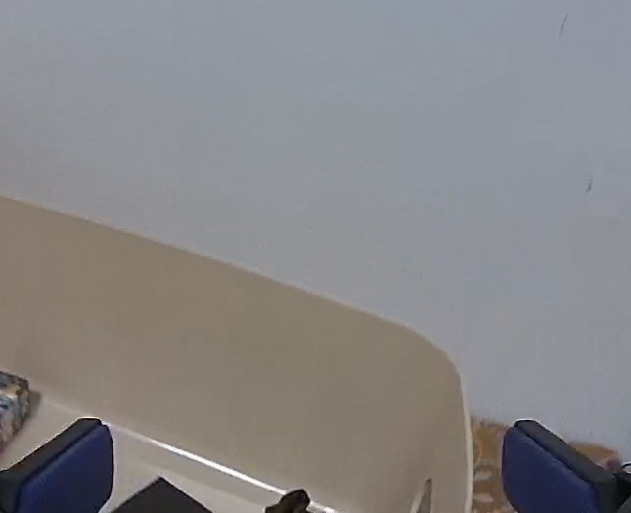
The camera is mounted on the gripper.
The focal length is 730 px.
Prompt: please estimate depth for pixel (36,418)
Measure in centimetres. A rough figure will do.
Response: Roughly 38cm.

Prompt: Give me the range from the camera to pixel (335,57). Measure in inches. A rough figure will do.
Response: Roughly 16in.

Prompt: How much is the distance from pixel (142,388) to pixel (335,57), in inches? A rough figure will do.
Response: Roughly 9in.

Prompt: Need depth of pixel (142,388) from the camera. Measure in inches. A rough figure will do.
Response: Roughly 15in.

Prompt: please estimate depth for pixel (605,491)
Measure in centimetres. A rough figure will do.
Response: Roughly 10cm.

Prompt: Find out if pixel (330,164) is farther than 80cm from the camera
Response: No.

